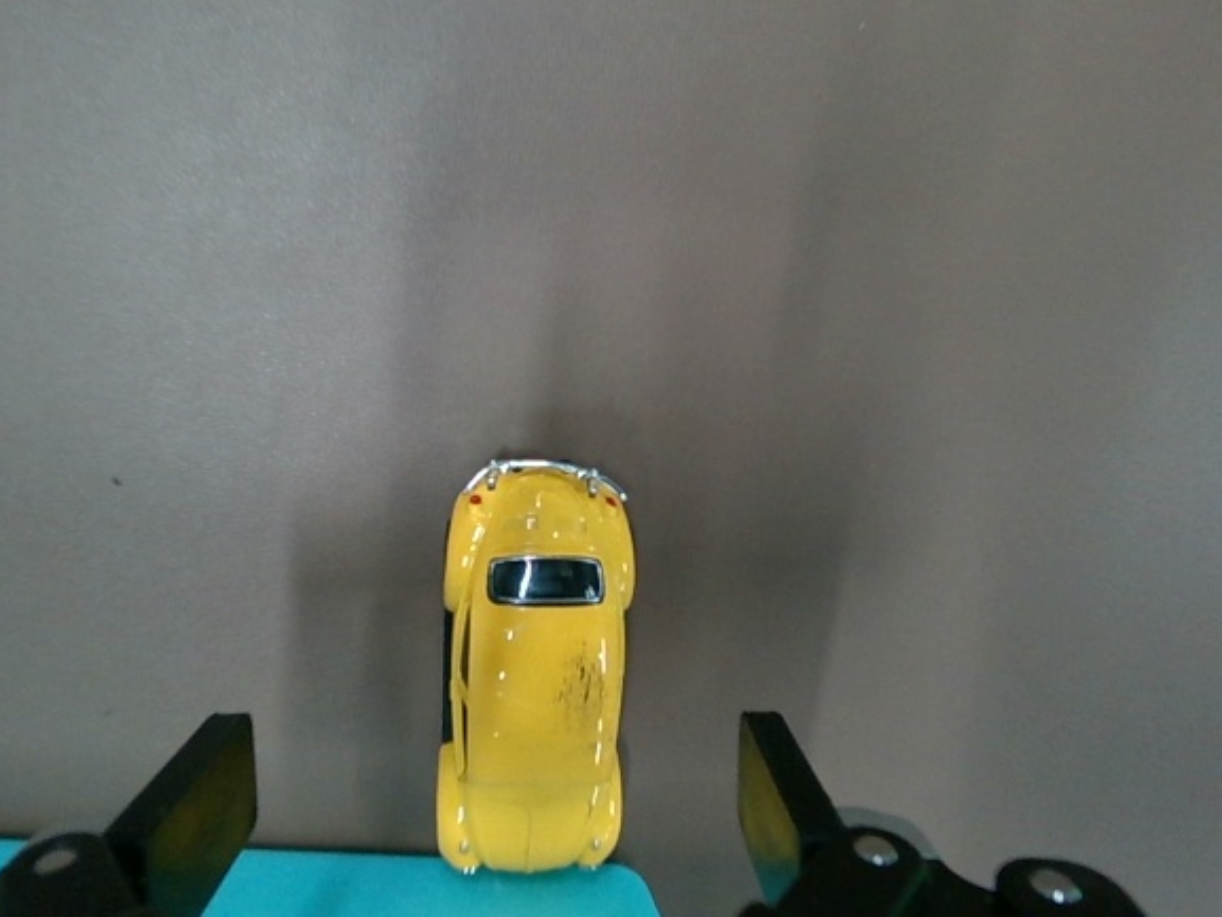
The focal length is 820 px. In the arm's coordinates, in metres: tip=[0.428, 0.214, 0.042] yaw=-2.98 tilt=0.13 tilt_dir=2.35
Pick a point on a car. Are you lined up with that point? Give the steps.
Car: at (541, 577)
Spot straight below the gripper: (498, 697)
Error right in the picture: about 0.009 m
Error up in the picture: about 0.027 m
Picture right, in the arm's axes = (cos(yaw), sin(yaw)) = (cos(-2.98), sin(-2.98)) = (-0.987, -0.161)
Picture up, in the arm's axes = (-sin(yaw), cos(yaw)) = (0.161, -0.987)
Move = error right * picture right + error up * picture up = 0.009 * (-0.987, -0.161) + 0.027 * (0.161, -0.987) = (-0.005, -0.028) m
Target = tip + move = (0.428, 0.214) + (-0.005, -0.028) = (0.423, 0.186) m
Distance to move = sqrt((-0.005)^2 + (-0.028)^2) = 0.028 m
Lined up (within 0.02 m)? 0.028 >= 0.02, so no
